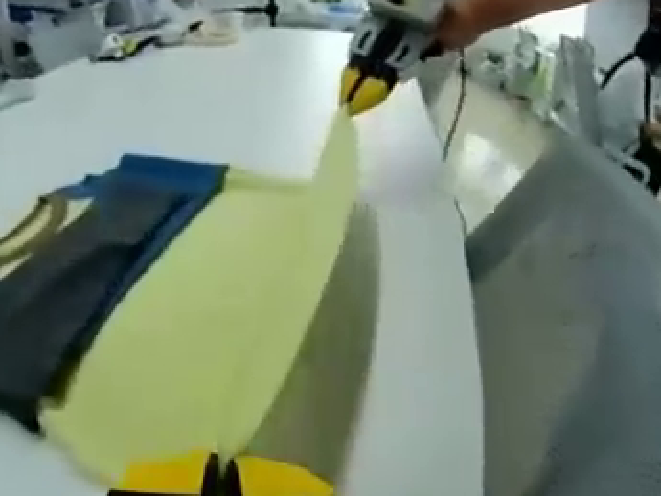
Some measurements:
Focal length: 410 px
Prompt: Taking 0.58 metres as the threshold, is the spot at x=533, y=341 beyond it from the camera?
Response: No

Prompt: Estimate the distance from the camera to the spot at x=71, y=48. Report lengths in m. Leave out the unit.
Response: 1.22

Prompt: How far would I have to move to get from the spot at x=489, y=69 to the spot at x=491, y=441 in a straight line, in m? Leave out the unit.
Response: 5.72

